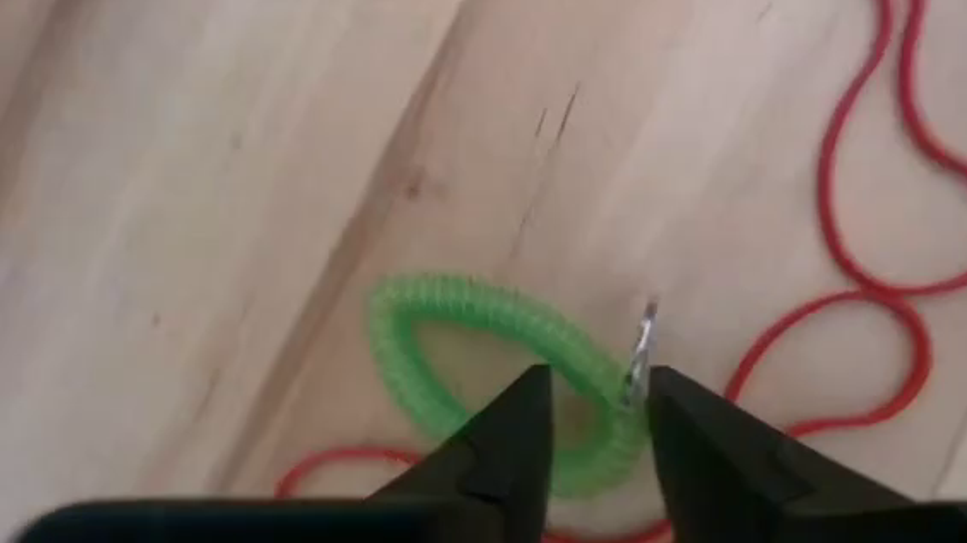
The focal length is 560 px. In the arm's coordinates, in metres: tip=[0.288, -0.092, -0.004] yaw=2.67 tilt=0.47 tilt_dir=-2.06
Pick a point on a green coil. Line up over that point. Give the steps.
Green coil: at (423, 298)
Where the gripper would land: (603, 395)
Offset right in the picture ≈ -0.036 m
Offset up in the picture ≈ 0.020 m
Picture right, in the arm's axes = (cos(yaw), sin(yaw)) = (cos(2.67), sin(2.67)) = (-0.891, 0.454)
Picture up, in the arm's axes = (-sin(yaw), cos(yaw)) = (-0.454, -0.891)
Move = offset right × picture right + offset up × picture up = -0.036 × (-0.891, 0.454) + 0.020 × (-0.454, -0.891) = (0.023, -0.034) m
Goal = tip + move = (0.288, -0.092) + (0.023, -0.034) = (0.311, -0.126) m
Distance to move = √(0.023² + (-0.034)²) = 0.041 m
Lined up before the move (within 0.02 m)? 0.041 ≥ 0.02, so no
